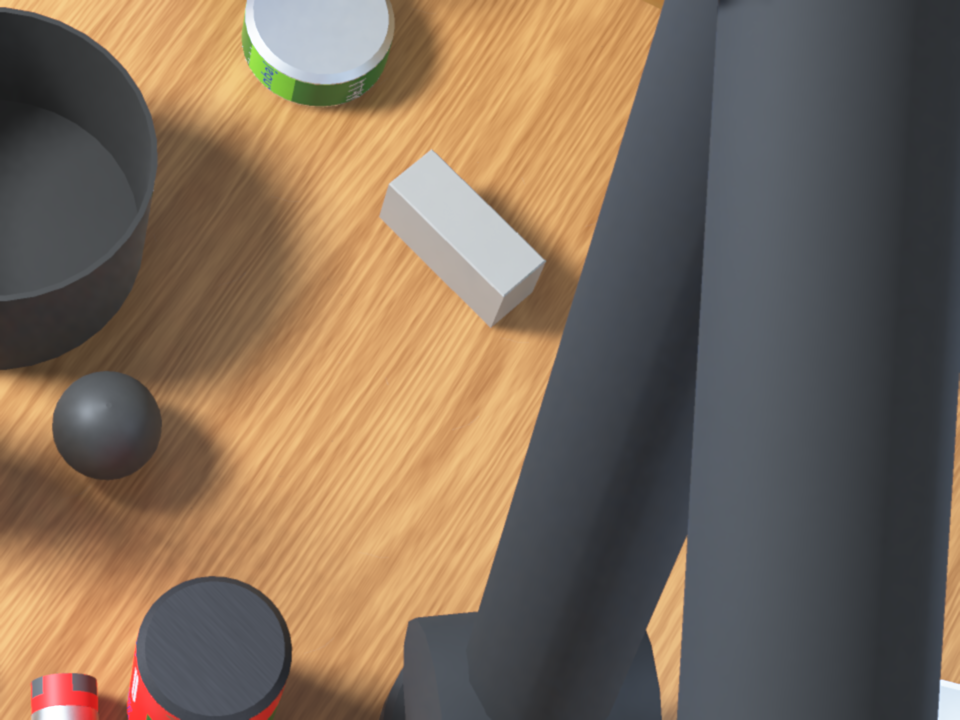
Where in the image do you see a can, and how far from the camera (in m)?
(210,654), 1.179 m

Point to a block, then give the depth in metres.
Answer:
[461,238], 1.364 metres

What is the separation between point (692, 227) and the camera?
2.704 ft

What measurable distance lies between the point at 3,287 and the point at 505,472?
0.289 m

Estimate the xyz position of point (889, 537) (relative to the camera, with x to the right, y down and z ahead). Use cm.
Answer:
(11.2, 4.9, 68.6)

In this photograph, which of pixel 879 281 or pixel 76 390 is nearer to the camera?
pixel 879 281

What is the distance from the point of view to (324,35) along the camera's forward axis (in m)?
1.408

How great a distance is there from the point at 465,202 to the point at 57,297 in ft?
0.782

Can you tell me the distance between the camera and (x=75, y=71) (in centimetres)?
134.7

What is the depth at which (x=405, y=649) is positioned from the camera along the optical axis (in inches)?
48.64

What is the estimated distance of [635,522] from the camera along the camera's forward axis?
984mm

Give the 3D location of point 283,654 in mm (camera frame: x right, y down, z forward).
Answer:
(-93, 140, 1185)

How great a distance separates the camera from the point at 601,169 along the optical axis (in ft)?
4.739

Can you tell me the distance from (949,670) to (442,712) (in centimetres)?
33.9

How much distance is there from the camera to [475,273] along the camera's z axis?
1362mm

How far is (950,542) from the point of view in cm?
138.9

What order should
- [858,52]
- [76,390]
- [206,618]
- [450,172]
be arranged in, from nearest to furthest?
[858,52] → [206,618] → [76,390] → [450,172]

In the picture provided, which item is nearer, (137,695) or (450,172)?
(137,695)

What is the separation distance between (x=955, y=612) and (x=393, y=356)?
1.113 ft
